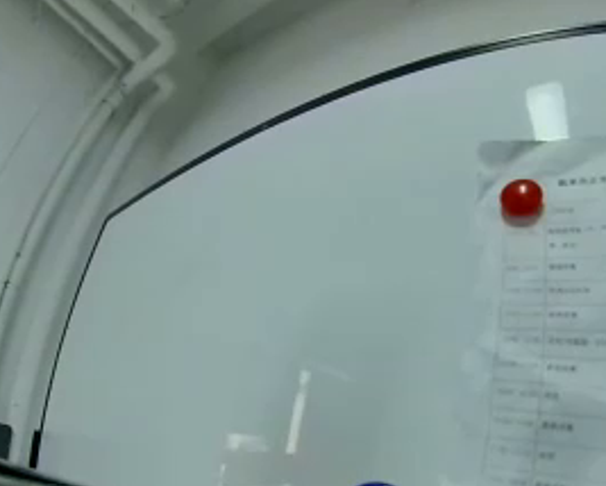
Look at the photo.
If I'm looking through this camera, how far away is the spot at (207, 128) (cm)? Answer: The camera is 188.5 centimeters from the spot at (207, 128).
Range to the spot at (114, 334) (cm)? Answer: Approximately 54.3 centimeters.
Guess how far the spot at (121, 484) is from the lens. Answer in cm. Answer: 35.0 centimeters, roughly.
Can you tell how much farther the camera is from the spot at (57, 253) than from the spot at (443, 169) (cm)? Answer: Around 121.6 centimeters deeper.
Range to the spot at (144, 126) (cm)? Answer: 191.8 centimeters or so.
